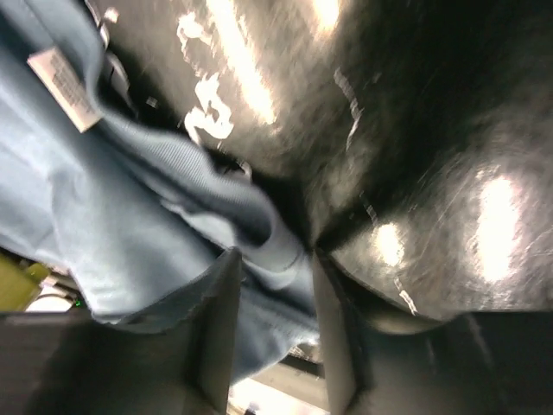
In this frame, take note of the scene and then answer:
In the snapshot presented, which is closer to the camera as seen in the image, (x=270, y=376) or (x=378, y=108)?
(x=378, y=108)

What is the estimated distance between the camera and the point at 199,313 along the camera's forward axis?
0.259 ft

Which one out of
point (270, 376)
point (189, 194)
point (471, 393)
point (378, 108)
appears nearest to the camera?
point (471, 393)

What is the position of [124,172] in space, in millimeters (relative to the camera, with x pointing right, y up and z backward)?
(-63, 16, -138)

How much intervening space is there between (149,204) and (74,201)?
29 millimetres

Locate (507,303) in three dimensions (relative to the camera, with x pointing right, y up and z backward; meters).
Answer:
(0.081, -0.033, -0.119)

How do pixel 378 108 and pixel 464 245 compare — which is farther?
pixel 464 245

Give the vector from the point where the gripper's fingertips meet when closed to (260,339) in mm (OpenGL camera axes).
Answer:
(-7, -41, -11)

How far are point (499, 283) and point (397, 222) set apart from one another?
40 mm

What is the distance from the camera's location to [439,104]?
0.079 metres

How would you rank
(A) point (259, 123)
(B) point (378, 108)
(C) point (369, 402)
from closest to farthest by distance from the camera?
(C) point (369, 402)
(B) point (378, 108)
(A) point (259, 123)

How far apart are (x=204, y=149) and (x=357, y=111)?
0.200 feet

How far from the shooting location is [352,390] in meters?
0.069

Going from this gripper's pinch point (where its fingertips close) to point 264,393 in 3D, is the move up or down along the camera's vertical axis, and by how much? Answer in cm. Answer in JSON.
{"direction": "down", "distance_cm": 25.2}

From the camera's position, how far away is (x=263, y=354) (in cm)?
16.1

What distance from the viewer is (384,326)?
2.66 inches

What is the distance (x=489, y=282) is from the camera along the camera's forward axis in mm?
115

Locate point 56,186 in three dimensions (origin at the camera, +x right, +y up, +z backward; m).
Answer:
(-0.095, 0.011, -0.142)

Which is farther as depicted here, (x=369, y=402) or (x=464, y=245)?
(x=464, y=245)

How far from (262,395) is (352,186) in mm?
512

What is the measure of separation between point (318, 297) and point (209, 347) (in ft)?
0.174

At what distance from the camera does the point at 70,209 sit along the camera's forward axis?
0.140 m

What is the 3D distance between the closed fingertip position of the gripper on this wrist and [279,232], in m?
0.022

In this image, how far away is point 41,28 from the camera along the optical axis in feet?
0.359

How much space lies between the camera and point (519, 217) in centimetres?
9.2

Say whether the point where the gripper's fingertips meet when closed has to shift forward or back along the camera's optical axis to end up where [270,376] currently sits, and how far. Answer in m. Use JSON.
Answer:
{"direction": "forward", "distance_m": 0.238}

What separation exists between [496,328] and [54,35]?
14.0 centimetres
